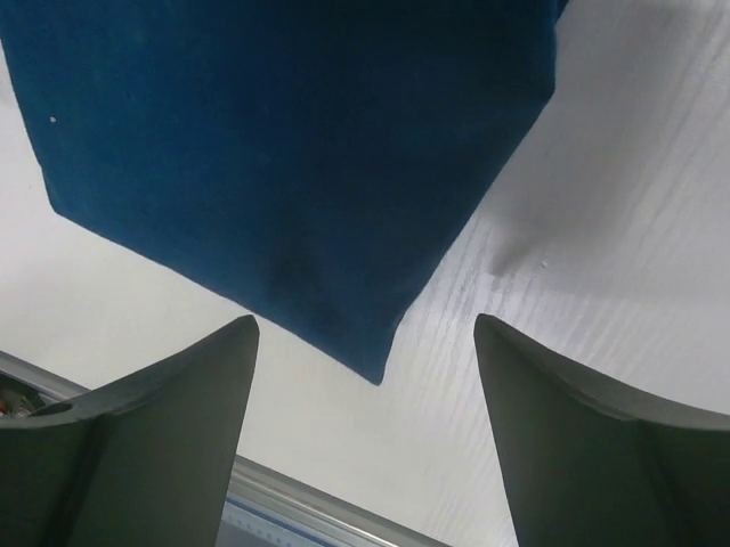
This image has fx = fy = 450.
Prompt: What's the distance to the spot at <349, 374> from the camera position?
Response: 8.9 inches or so.

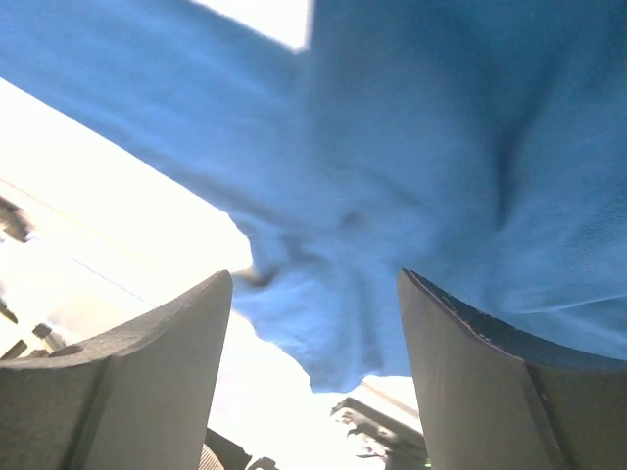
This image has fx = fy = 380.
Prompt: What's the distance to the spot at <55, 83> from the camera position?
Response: 9.5 inches or so.

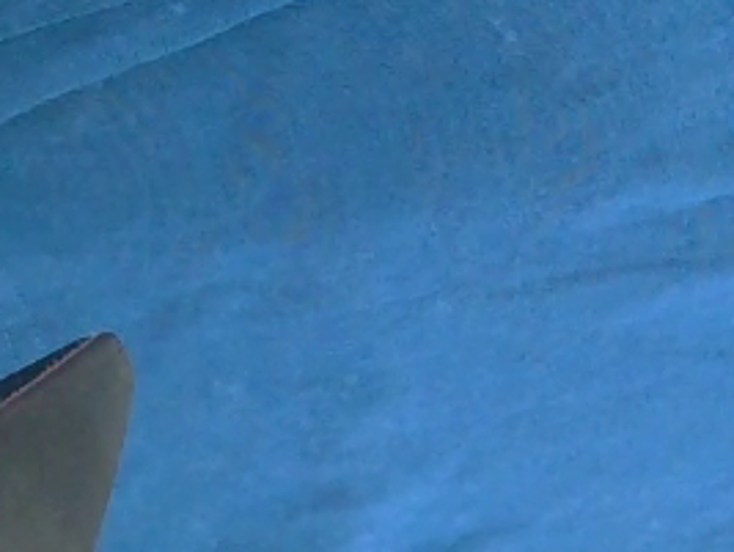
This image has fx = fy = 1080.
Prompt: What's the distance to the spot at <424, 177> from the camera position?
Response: 8.5 inches or so.

